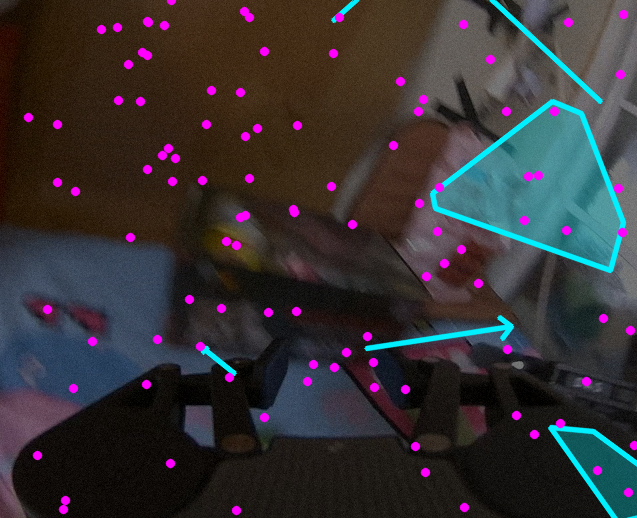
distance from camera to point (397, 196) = 44.3 cm.
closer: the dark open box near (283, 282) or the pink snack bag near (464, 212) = The dark open box.
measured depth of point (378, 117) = 36.2 cm.
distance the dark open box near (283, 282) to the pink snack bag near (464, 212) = 28.0 cm.
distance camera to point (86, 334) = 19.2 cm.
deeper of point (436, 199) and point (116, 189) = Point (436, 199).
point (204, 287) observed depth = 20.2 cm.
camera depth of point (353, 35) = 28.4 cm.
